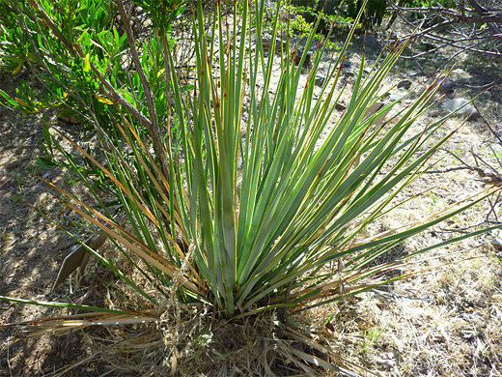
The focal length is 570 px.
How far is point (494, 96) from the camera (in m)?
2.985
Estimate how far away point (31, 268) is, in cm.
186.7
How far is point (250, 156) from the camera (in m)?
1.587
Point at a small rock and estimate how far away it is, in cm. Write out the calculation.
Location: (462, 110)
Edge pixels: (443, 102), (478, 114)
Size in the image = √((478 - 443)² + (114 - 102)²) = 37 px
Physical size ≈ 18.0 cm
Distance = focal length · physical size / size in the image = 570 · 18.0 / 37 = 277.3 cm
